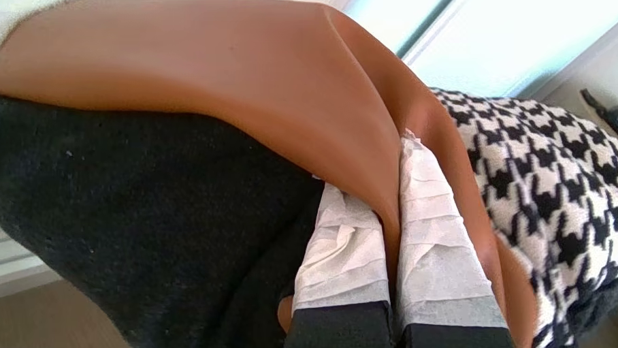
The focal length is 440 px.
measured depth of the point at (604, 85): 1745 mm
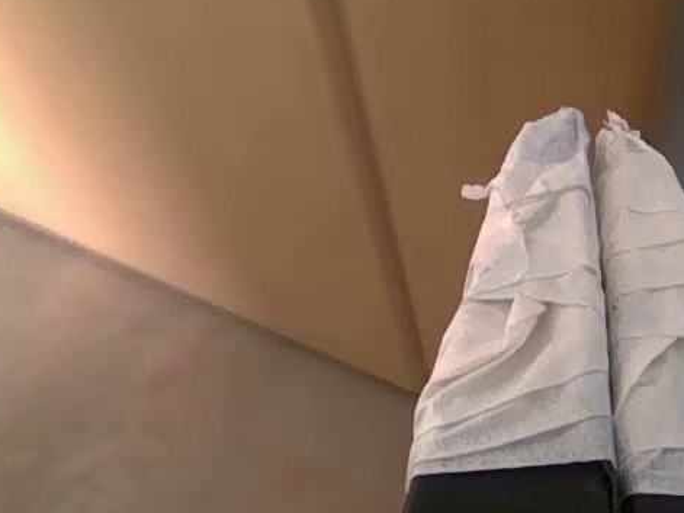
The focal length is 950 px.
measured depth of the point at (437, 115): 459 mm
